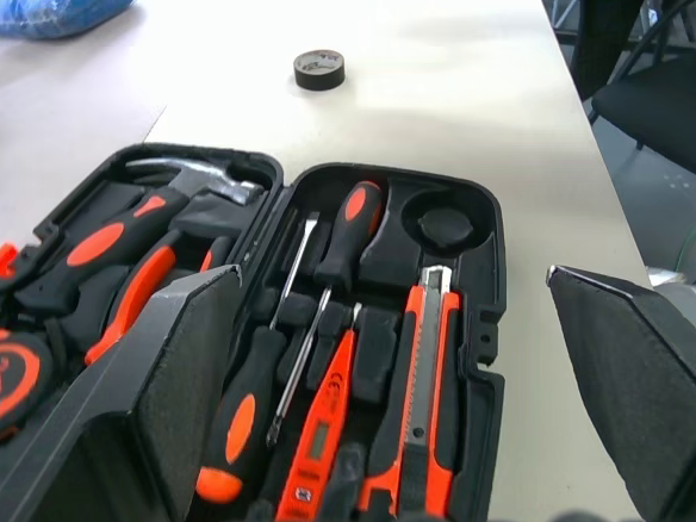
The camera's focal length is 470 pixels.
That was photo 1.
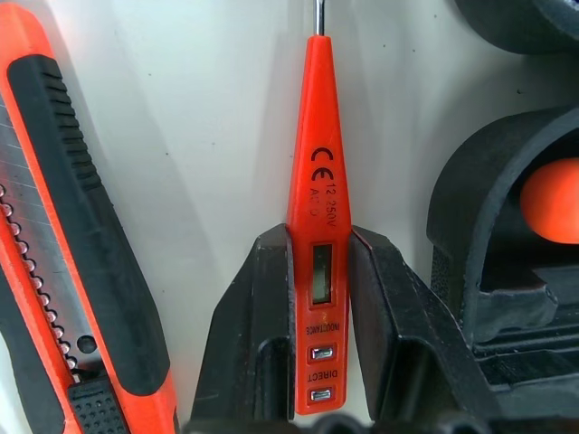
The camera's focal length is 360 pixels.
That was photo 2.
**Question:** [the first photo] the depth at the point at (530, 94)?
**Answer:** 43.3 centimetres.

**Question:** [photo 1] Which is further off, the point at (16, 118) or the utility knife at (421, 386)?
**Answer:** The point at (16, 118).

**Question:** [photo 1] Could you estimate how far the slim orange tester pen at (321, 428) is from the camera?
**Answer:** 21.4 centimetres.

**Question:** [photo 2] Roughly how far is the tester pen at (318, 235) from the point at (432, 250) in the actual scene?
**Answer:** 4.2 centimetres.

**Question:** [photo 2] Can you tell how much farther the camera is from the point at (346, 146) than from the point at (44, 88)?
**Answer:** 2.3 centimetres.

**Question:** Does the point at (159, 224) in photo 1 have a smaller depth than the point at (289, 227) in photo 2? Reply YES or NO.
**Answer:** NO.

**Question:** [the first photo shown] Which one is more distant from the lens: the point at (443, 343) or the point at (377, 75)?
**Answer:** The point at (377, 75).

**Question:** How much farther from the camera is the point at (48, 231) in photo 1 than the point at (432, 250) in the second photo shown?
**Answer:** 19.1 centimetres.

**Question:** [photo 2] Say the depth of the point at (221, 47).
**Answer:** 8.7 centimetres.

